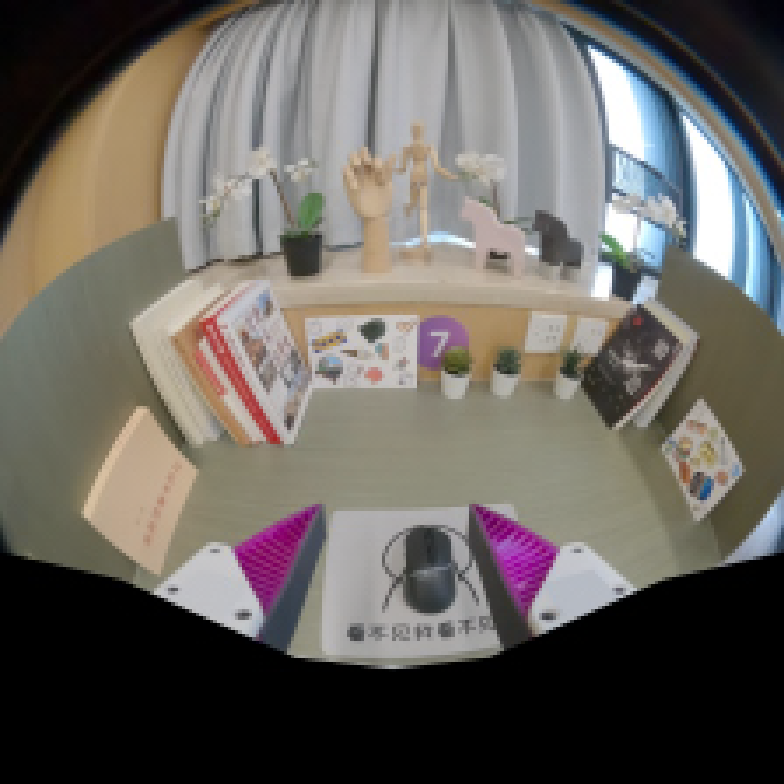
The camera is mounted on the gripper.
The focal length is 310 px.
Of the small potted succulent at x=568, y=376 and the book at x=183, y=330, the small potted succulent is less tall.
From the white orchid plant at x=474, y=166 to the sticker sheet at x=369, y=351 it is 0.45 m.
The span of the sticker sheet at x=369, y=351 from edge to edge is 0.14 m.
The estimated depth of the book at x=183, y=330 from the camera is 0.36 m.
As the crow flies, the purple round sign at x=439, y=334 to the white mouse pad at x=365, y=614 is 0.47 m.
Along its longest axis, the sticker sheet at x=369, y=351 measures 0.20 m.
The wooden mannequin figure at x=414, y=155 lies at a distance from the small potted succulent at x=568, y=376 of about 0.56 m.
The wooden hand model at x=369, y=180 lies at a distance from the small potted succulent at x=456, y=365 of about 0.38 m.
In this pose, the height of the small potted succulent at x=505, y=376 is 0.09 m.
